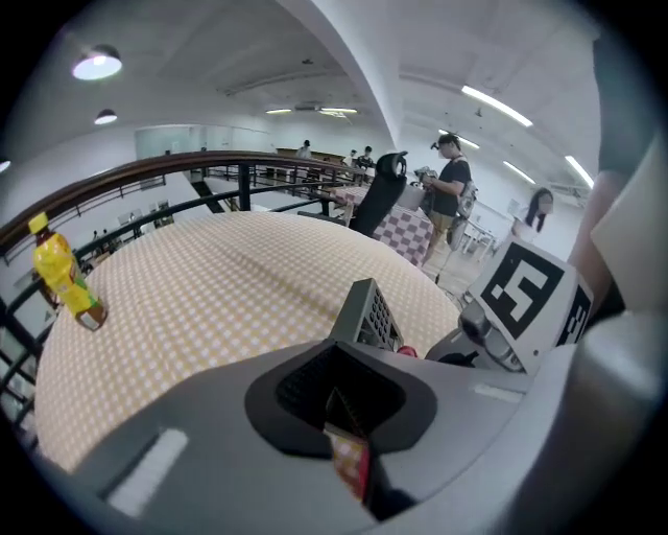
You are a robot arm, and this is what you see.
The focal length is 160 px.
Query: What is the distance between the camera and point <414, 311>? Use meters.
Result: About 0.309 meters.
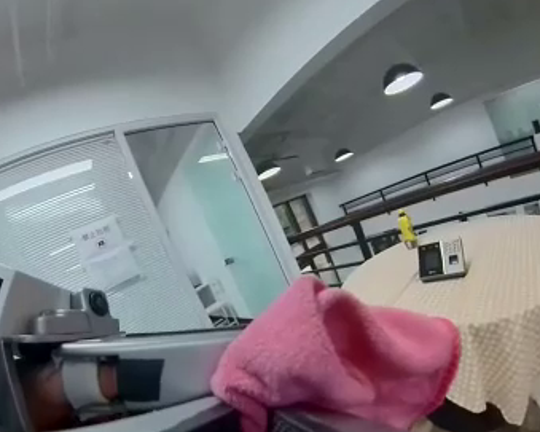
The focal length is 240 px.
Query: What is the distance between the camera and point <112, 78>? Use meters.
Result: About 1.947 meters.
